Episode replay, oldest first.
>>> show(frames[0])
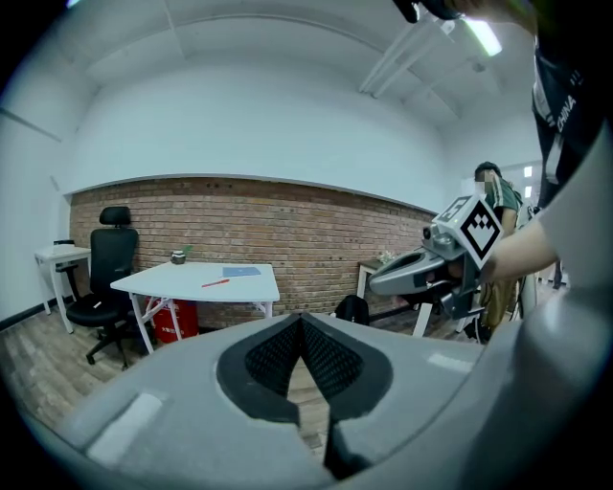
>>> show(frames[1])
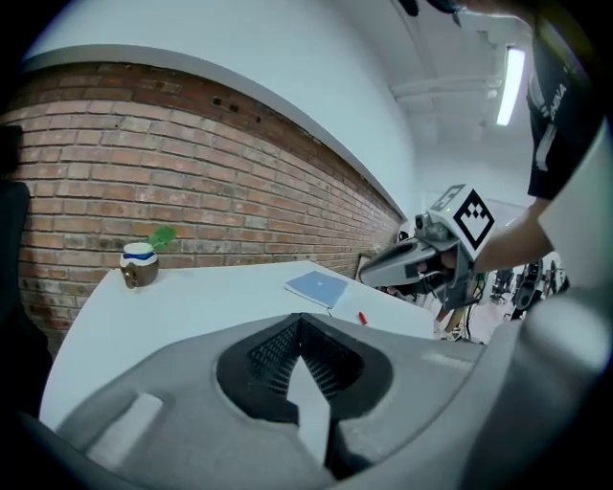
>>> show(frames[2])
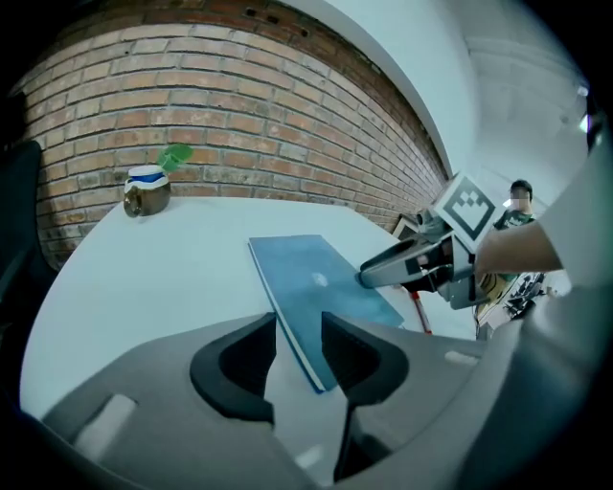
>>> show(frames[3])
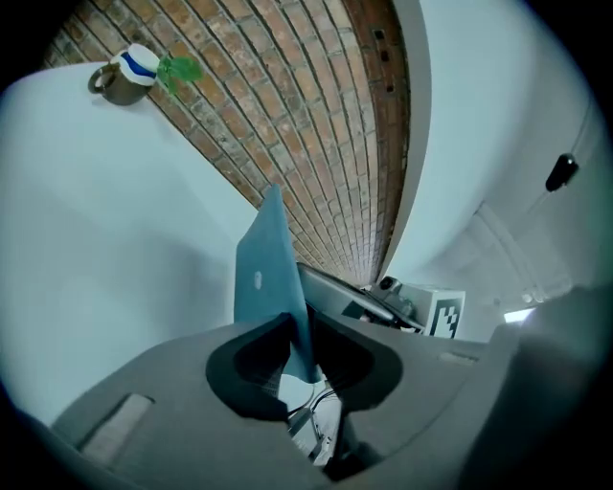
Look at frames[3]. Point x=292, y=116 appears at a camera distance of 36.5 centimetres.
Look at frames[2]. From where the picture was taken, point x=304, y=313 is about 14.8 centimetres away.
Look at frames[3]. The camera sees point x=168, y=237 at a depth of 15.9 centimetres.
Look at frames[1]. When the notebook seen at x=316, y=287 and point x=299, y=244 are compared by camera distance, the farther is point x=299, y=244.
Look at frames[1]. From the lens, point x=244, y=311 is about 27.6 centimetres away.
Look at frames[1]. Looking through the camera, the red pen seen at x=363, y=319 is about 31.2 centimetres away.
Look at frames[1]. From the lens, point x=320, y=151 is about 81.1 centimetres away.
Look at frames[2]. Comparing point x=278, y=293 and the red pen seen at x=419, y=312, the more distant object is the red pen seen at x=419, y=312.
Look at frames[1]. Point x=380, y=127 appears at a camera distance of 101.9 centimetres.
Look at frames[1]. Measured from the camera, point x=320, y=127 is 60.9 centimetres away.
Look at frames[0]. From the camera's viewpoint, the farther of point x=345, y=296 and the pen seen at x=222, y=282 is point x=345, y=296.
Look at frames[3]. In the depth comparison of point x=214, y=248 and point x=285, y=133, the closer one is point x=214, y=248.
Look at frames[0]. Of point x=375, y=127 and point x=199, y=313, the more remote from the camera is point x=375, y=127.
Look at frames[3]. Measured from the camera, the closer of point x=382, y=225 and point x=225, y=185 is point x=225, y=185.
